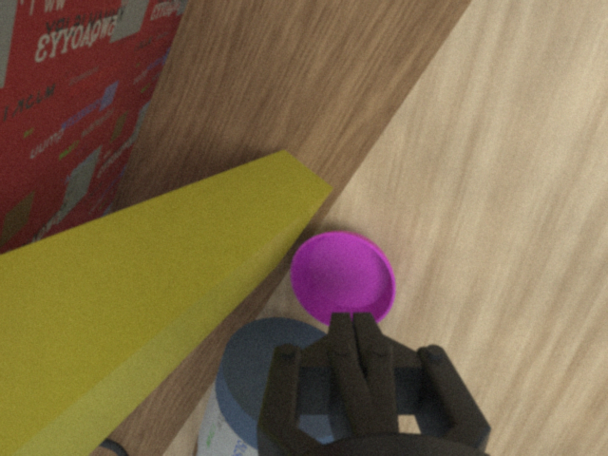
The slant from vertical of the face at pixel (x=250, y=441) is 88 degrees.
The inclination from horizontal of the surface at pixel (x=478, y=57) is 0 degrees.
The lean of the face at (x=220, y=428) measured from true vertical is 61 degrees.
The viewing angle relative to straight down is 29 degrees.
